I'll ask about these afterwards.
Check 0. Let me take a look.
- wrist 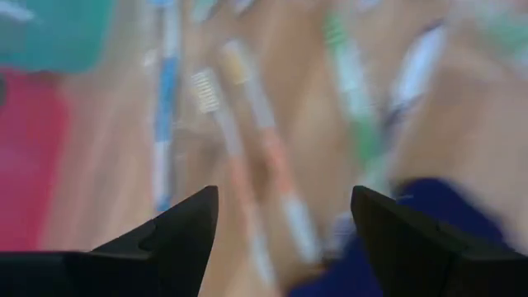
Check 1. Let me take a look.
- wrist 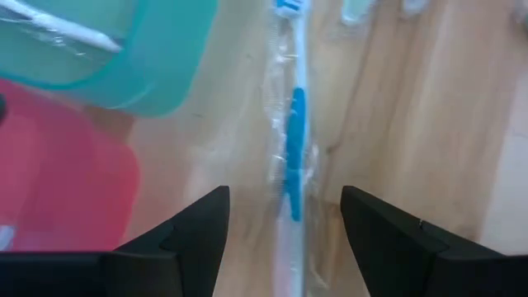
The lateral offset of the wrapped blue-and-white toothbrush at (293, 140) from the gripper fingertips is 0.3 cm right.
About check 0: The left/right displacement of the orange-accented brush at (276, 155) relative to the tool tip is 0.2 cm left.
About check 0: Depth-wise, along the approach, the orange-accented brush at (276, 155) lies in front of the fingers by 9.2 cm.
